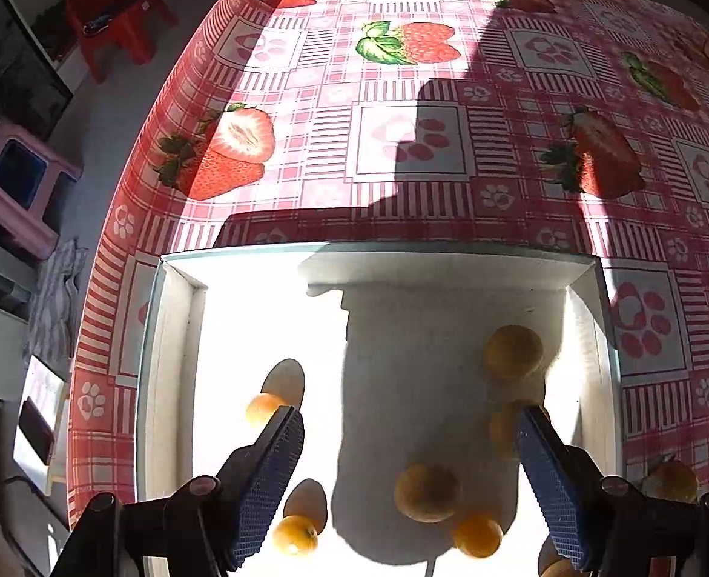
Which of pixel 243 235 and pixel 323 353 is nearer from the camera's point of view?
pixel 323 353

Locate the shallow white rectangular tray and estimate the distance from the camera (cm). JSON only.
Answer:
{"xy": [175, 323], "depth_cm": 17.6}

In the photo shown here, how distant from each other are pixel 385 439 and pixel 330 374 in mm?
39

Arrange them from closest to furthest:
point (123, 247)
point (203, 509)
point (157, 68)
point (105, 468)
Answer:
point (203, 509) < point (105, 468) < point (123, 247) < point (157, 68)

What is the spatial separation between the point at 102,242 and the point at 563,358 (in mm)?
236

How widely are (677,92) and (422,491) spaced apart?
16.05 inches

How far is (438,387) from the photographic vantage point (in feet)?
0.532

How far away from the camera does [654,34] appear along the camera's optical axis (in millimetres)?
265

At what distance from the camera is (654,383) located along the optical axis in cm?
14.7

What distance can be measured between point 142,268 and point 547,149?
0.255 metres

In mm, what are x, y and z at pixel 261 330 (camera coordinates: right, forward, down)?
(-46, 182, 20)

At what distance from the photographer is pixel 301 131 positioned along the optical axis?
9.16 inches

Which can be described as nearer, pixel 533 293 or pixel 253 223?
pixel 533 293

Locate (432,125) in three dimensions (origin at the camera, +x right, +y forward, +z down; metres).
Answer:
(0.048, 0.223, -0.107)

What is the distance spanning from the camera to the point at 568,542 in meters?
0.058

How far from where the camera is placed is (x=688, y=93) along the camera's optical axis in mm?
224

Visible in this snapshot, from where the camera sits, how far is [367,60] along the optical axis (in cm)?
25.7

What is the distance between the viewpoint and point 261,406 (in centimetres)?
16.0
